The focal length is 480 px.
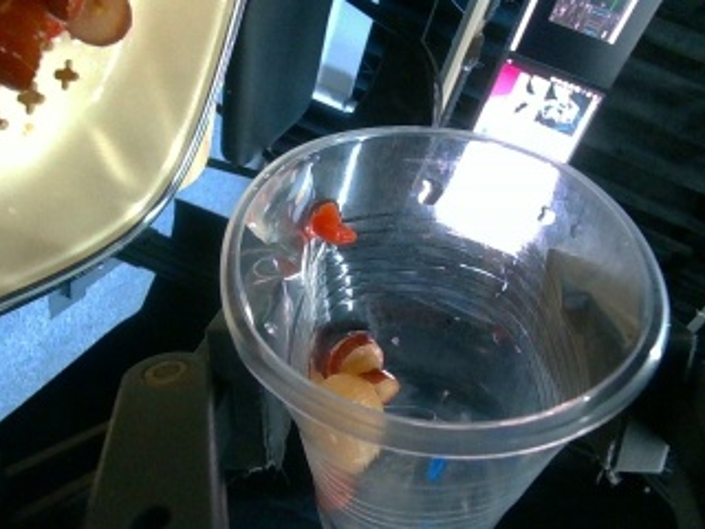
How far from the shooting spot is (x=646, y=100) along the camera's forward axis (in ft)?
6.380

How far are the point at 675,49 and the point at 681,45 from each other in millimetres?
26

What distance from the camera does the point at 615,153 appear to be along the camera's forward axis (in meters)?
2.055

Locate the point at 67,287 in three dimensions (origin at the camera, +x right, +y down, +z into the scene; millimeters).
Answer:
(-735, 60, 1267)

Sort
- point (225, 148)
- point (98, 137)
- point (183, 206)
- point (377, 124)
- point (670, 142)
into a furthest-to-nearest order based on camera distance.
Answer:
1. point (670, 142)
2. point (183, 206)
3. point (225, 148)
4. point (377, 124)
5. point (98, 137)

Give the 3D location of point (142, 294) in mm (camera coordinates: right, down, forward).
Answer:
(-702, 100, 1635)

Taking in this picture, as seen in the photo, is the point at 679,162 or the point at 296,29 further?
the point at 679,162

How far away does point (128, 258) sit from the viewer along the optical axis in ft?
4.445

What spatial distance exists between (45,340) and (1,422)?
217 mm

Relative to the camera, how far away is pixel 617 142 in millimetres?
2032

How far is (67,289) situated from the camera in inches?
49.97

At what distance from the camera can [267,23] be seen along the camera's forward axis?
33.46 inches

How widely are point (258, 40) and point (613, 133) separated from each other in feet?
5.781

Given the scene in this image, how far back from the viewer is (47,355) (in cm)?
129.6

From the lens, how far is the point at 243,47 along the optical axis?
32.42 inches

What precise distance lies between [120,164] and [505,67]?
1.801m

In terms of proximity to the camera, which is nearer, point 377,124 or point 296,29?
point 377,124
